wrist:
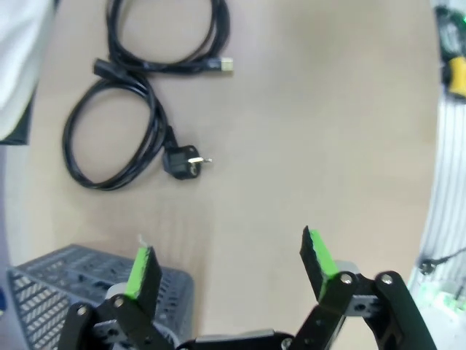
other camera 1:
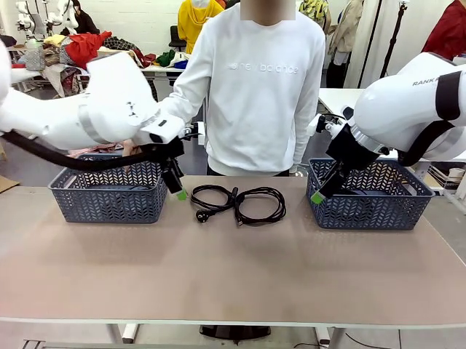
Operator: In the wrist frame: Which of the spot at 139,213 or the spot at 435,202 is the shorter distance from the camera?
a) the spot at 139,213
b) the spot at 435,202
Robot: a)
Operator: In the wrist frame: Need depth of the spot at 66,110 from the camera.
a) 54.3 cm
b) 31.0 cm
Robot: b)
